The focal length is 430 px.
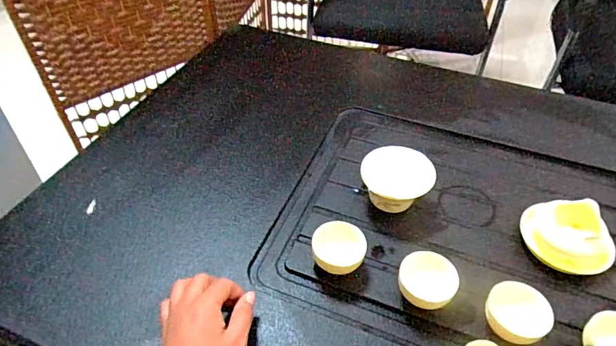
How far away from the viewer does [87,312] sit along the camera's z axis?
0.44 m

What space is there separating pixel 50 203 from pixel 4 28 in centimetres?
52.8

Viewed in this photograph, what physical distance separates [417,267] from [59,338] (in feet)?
1.20

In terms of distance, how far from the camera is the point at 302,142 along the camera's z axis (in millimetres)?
640

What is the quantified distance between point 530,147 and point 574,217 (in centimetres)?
19.0

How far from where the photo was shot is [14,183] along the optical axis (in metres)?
0.89

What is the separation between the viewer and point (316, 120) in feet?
2.20

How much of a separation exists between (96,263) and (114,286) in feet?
0.12

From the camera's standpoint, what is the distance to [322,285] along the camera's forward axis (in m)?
0.48

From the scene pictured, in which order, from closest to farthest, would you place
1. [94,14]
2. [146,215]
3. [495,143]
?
[146,215] < [495,143] < [94,14]

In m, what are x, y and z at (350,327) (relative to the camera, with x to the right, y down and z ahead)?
(0.045, 0.162, 0.448)

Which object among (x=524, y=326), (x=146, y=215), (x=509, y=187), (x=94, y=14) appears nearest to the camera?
(x=524, y=326)

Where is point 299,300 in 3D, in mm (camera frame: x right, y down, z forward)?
(-9, 140, 468)

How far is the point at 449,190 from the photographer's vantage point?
584 millimetres

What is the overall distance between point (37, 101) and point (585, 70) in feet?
4.26

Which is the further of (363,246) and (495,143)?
(495,143)

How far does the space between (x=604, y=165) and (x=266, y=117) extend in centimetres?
51.2

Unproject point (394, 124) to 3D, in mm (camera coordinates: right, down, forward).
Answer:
(140, -79, 690)

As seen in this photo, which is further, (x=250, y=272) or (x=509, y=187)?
(x=509, y=187)

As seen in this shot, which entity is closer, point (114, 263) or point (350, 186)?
point (114, 263)

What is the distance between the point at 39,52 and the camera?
3.066 ft

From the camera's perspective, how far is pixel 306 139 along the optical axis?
644 millimetres

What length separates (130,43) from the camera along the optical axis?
43.15 inches
